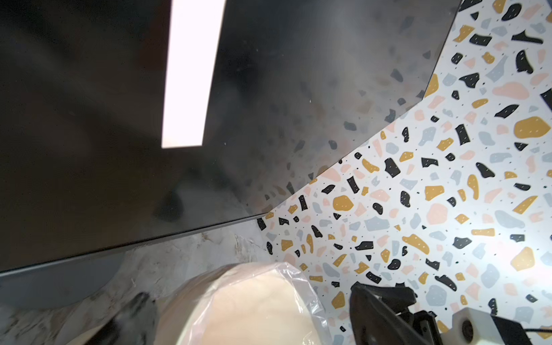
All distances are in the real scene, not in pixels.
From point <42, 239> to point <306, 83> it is 8.1 in.
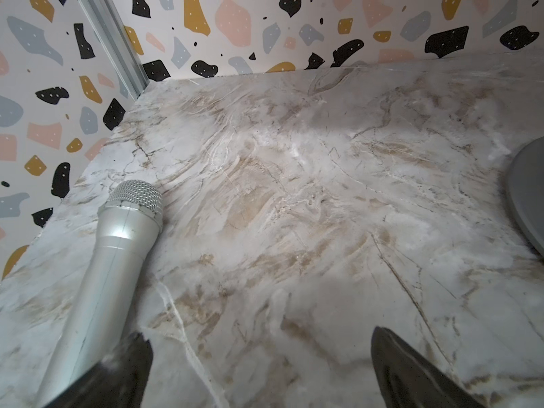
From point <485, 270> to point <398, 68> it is 11.9 in.
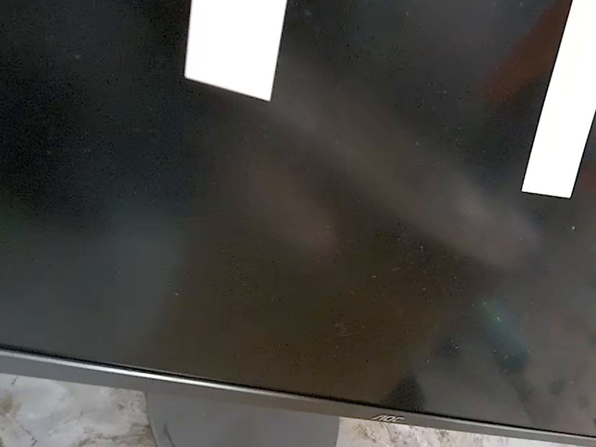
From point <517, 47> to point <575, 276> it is 5.2 in.
